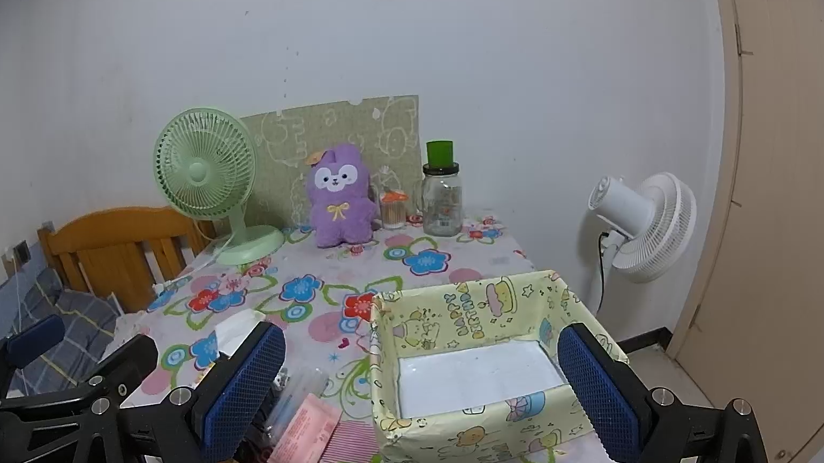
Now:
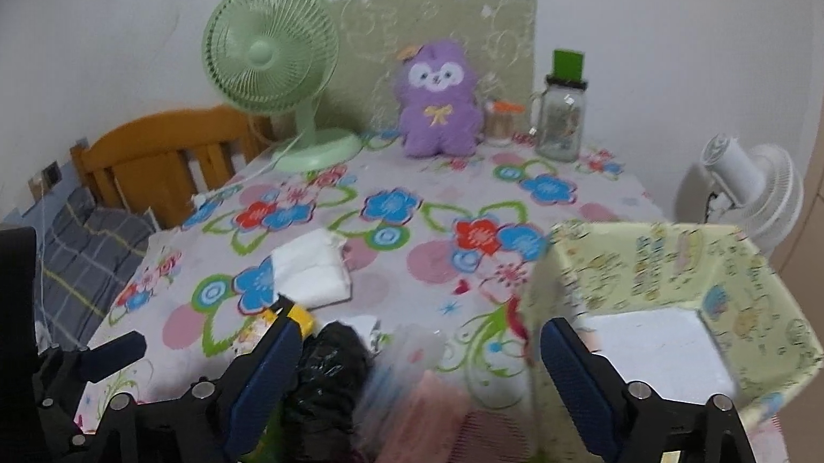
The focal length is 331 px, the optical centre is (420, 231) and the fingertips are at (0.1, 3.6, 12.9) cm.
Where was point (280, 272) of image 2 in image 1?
[220, 340]
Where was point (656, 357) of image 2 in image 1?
[488, 380]
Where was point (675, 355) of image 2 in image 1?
[508, 376]
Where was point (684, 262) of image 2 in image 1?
[499, 306]
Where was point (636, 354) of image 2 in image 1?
[469, 379]
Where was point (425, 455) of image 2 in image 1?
[306, 443]
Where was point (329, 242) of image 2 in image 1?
[253, 317]
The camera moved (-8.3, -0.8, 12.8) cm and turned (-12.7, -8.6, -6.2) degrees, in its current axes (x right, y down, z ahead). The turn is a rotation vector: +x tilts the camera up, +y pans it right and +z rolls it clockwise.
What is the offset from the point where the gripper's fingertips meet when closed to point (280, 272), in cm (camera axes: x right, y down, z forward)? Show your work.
Match in image 1: (220, 340)
Lens distortion: too large to triangulate
Estimated depth ≈ 29.3 cm
Right of the camera ≈ -13.3 cm
Down from the camera ≈ 3.9 cm
Offset = (right, down, depth) − fingertips = (-13.3, 3.9, 29.3) − (0.1, 3.6, 12.9) = (-13.4, 0.3, 16.4) cm
Between the fingers? no
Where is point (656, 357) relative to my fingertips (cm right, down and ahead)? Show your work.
Match in image 1: (488, 380)
Lens distortion: too large to triangulate
Estimated depth ≈ 19.9 cm
Right of the camera ≈ 18.8 cm
Down from the camera ≈ 10.1 cm
Offset = (right, down, depth) − fingertips = (18.8, 10.1, 19.9) − (0.1, 3.6, 12.9) = (18.7, 6.5, 7.0) cm
Between the fingers? no
